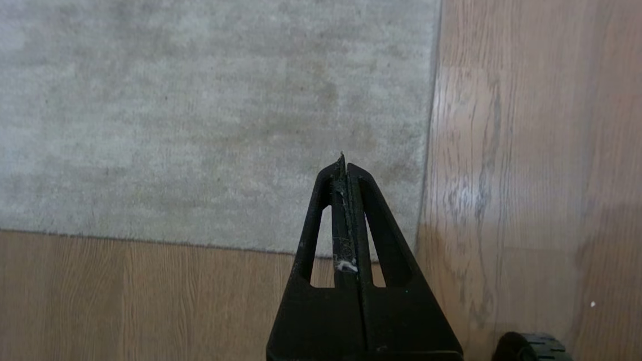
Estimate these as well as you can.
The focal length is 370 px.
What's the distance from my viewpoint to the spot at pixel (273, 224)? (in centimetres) roughly 60.3 centimetres
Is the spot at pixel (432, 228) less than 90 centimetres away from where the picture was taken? yes
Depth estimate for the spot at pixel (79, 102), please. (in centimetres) roughly 60.8 centimetres
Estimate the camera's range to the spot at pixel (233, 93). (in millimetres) roughly 612 millimetres
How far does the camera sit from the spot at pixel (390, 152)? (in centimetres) roughly 60.7 centimetres
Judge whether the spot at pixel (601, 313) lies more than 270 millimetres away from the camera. yes
